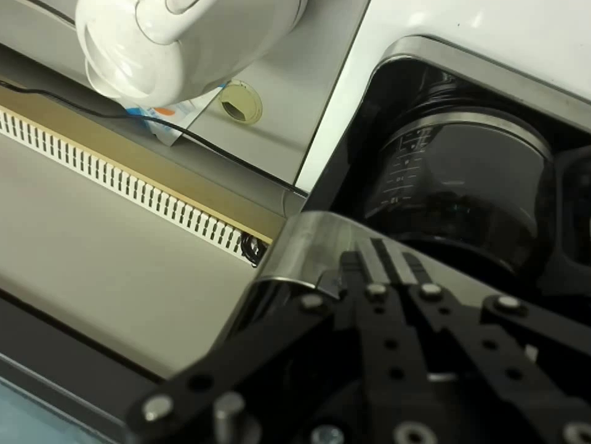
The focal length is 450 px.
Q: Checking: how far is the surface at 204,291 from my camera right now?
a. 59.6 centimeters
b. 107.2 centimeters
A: a
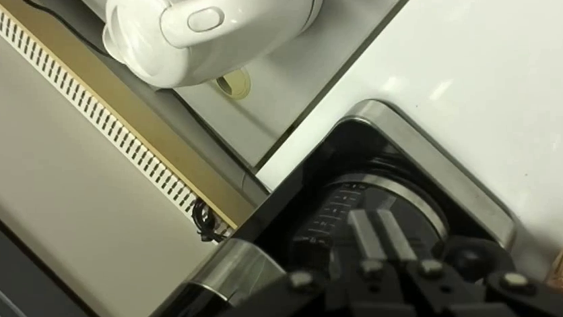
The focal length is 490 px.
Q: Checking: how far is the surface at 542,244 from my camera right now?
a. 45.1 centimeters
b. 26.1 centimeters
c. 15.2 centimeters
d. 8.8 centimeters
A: a
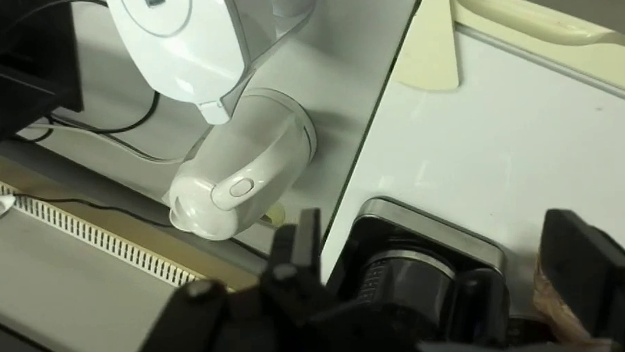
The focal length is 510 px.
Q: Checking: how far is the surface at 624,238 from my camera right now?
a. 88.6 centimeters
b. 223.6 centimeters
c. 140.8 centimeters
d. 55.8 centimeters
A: d
